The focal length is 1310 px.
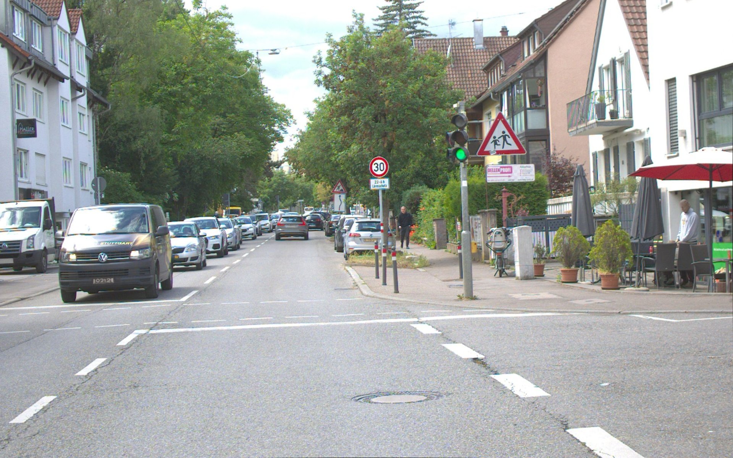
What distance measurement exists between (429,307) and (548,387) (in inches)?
420

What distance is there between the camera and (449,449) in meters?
8.60

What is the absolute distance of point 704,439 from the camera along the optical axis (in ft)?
28.8

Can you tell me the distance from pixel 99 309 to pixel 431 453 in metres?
16.4

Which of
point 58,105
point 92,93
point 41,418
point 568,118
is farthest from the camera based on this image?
point 92,93

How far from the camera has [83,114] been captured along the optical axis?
58.7 metres

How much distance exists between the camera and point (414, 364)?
13434mm

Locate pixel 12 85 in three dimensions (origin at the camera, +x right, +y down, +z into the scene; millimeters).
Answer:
(-13176, -5174, 49058)

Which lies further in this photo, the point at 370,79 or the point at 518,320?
the point at 370,79

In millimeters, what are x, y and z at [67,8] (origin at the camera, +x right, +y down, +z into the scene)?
(-12899, -9320, 56765)

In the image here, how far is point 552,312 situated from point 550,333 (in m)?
3.74

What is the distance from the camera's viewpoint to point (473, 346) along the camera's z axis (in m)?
15.2

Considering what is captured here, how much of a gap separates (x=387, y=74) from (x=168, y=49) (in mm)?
33709

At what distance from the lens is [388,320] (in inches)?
760

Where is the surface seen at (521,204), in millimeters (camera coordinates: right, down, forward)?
(4751, -606, 39566)

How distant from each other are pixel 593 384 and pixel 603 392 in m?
0.45

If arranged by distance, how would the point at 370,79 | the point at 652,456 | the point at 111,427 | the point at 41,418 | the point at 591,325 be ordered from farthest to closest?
the point at 370,79, the point at 591,325, the point at 41,418, the point at 111,427, the point at 652,456

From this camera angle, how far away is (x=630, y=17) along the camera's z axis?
41151mm

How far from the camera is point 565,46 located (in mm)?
51717

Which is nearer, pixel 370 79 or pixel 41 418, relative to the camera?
pixel 41 418

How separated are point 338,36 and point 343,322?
22834 millimetres

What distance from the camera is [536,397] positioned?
1073 cm

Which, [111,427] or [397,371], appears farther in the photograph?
[397,371]
